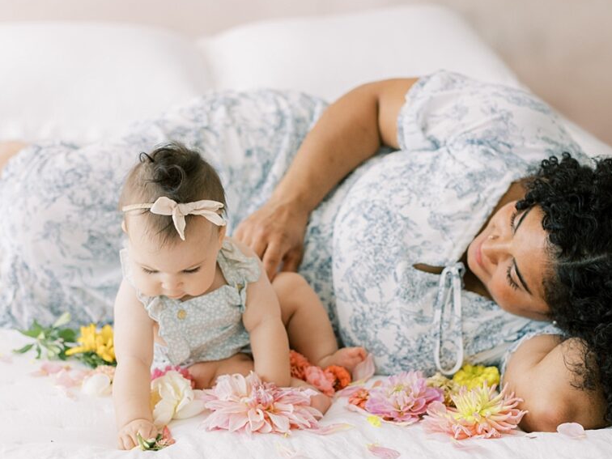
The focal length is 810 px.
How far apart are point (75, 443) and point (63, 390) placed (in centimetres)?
20

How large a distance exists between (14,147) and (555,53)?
1.65 metres

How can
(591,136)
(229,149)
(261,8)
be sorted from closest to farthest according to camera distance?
(229,149)
(591,136)
(261,8)

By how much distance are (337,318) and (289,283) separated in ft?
0.39

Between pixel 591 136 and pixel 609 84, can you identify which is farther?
pixel 609 84

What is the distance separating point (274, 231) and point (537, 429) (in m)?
0.58

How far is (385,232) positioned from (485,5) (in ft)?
4.61

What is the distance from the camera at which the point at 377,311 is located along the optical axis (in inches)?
53.7

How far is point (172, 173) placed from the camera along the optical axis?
1.07 metres

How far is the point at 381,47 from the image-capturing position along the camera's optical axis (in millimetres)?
2146

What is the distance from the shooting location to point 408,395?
1.21 meters

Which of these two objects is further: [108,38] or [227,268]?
[108,38]

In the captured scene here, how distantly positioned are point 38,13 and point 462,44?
4.09ft

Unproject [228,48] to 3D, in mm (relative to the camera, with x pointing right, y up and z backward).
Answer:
(-215, 502, -2256)

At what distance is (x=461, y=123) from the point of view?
1499mm

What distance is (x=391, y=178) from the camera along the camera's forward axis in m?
1.45

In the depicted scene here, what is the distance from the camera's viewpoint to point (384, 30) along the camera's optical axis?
219cm

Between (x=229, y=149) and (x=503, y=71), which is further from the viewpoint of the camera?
(x=503, y=71)

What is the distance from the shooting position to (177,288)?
44.2 inches

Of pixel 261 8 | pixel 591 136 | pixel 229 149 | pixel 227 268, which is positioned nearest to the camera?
pixel 227 268

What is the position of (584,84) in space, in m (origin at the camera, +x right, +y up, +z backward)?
(0.89, 0.46, -2.57)

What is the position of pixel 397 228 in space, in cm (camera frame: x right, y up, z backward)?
(16, 0, -137)

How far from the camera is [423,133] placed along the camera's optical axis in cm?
153
